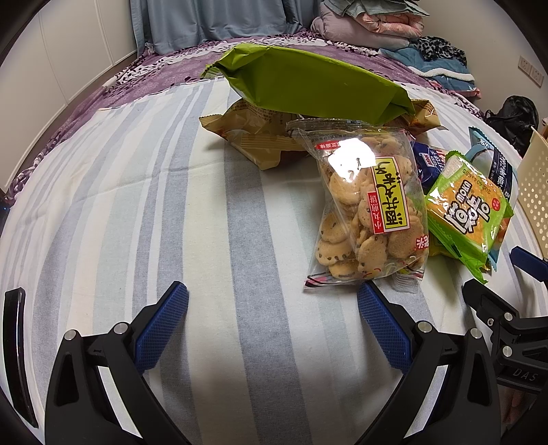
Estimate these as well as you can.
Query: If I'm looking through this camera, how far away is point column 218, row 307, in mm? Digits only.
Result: 105
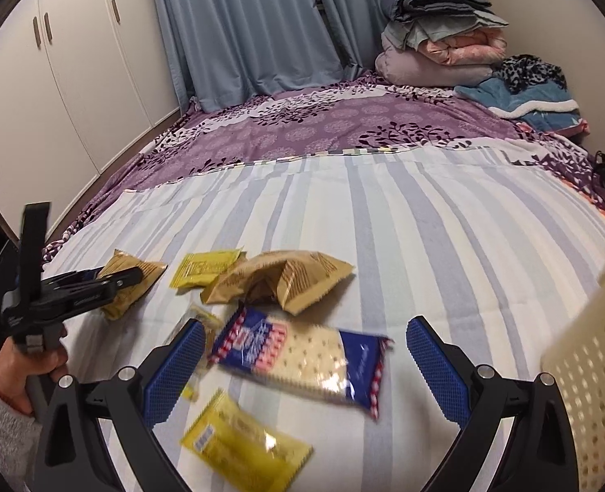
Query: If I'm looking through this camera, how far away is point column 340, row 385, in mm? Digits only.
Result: 129
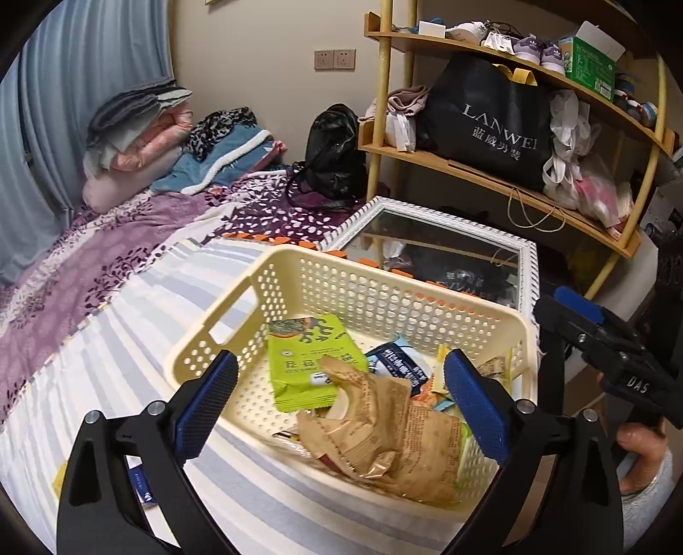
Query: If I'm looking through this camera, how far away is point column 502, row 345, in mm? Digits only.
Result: 229
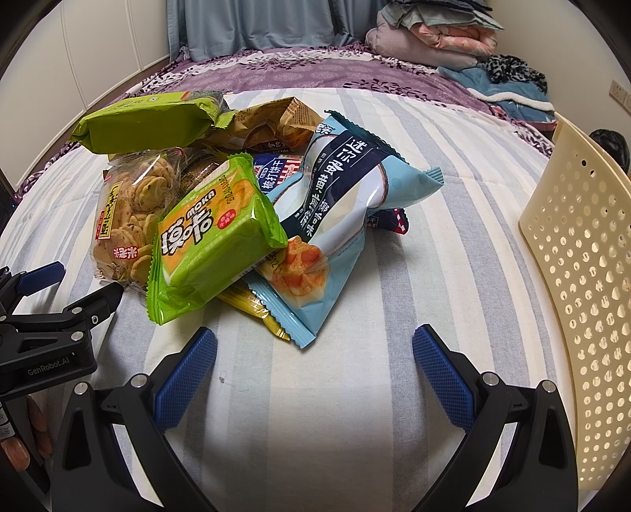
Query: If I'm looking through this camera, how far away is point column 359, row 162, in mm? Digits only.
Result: 95
